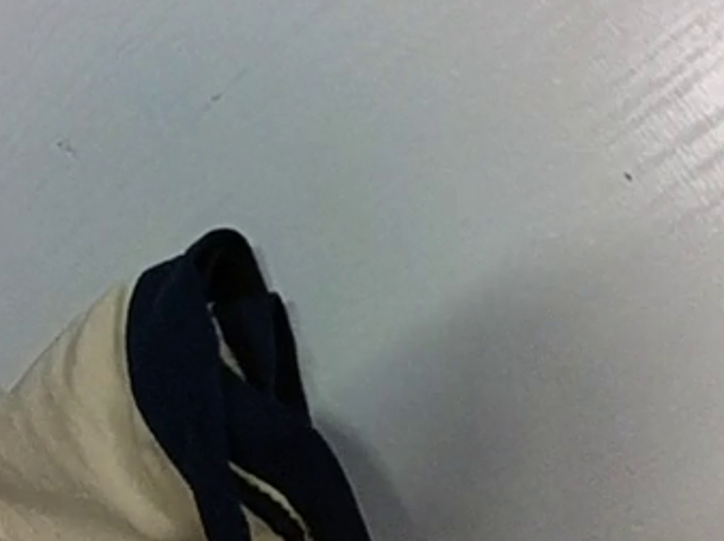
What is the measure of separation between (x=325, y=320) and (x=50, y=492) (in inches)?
2.23

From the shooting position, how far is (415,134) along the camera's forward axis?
0.312ft

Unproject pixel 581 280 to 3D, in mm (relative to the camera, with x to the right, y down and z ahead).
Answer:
(27, 1, 87)

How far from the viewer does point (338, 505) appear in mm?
92

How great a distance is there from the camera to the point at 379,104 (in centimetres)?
9.7

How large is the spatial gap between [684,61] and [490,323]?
4.1 cm

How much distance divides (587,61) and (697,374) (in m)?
0.040

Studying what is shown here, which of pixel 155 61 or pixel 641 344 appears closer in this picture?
pixel 641 344

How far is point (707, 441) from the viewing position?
8.1 cm

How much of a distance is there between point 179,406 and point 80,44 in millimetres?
69

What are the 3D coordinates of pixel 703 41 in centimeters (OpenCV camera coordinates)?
(4.2, -2.7, 8.0)

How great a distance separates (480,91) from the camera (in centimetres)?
9.1

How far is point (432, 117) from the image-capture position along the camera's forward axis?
9.4cm

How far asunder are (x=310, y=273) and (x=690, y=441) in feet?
0.181

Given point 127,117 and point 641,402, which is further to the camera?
point 127,117

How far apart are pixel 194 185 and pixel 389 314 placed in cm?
3.7

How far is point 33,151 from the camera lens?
0.124m

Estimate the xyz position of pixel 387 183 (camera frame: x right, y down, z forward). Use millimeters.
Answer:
(3, -12, 97)

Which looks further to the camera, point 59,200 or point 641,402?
point 59,200

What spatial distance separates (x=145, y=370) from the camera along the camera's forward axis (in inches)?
3.87

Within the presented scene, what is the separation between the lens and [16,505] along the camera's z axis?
0.117 metres
